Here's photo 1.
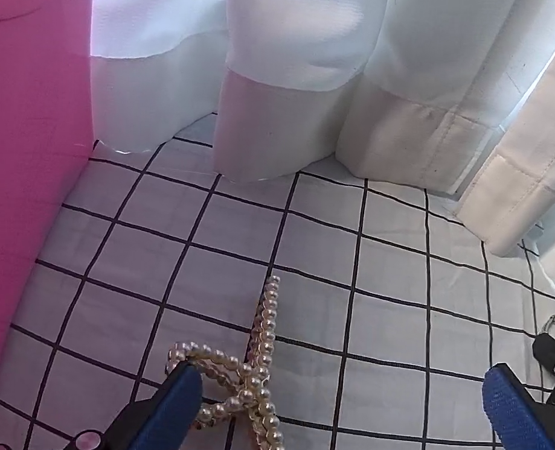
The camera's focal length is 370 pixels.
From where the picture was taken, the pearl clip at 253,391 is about 145 millimetres away.
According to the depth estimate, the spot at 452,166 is 241 millimetres from the camera.
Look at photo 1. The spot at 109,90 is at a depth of 200 millimetres.
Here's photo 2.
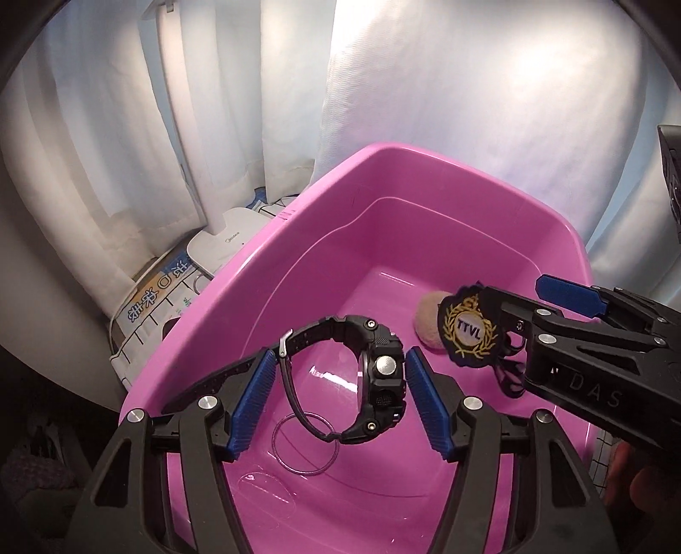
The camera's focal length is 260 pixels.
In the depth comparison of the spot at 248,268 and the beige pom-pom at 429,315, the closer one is the spot at 248,268.
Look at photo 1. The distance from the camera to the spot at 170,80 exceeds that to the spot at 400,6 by 51 millimetres.
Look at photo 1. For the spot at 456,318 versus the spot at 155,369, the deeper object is the spot at 456,318.
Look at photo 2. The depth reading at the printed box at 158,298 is 339 millimetres.
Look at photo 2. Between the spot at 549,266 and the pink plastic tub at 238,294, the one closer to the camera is the pink plastic tub at 238,294.
